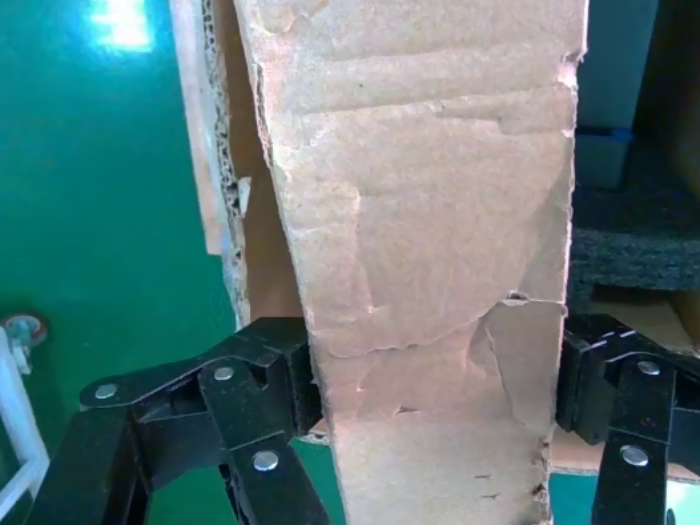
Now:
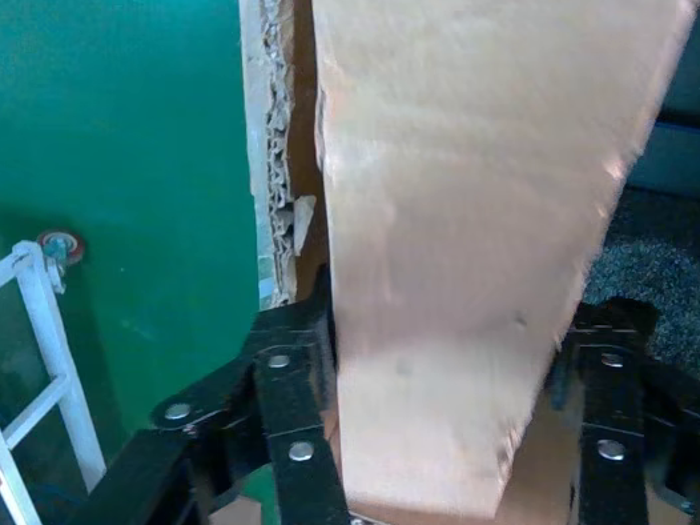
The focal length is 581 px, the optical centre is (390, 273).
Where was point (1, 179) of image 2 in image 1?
out of view
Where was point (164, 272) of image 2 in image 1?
[128, 341]
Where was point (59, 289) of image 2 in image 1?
[25, 370]
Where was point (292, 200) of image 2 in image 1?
[236, 180]
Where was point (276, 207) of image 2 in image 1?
[226, 185]
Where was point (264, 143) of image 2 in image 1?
[214, 146]
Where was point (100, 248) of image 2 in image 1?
[63, 326]
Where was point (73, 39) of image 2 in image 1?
[23, 130]
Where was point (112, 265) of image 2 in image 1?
[75, 342]
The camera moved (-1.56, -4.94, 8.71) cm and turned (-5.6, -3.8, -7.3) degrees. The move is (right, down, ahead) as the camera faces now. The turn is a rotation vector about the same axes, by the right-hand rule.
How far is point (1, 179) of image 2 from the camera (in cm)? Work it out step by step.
Same point in image 1: out of view, so can't triangulate
Estimated depth: about 143.0 cm
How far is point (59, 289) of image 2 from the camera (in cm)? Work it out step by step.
Same point in image 1: (25, 370)
Lens distortion: small
With the camera's turn undone = (25, 370) rotated by (5.6, 3.8, 7.3) degrees = (74, 268)
Shift in y = 268 - 289 = -21 px
Pixels from centre = 268 - 273 = -5 px
Depth = (focal length * move down - pixels from centre * move ahead) / shift = (581 * (-4.94) - (-5) * 8.71) / (-21) = (-2870.14 - (-43.55)) / (-21) = -2826.59 / (-21) = 134.6 cm
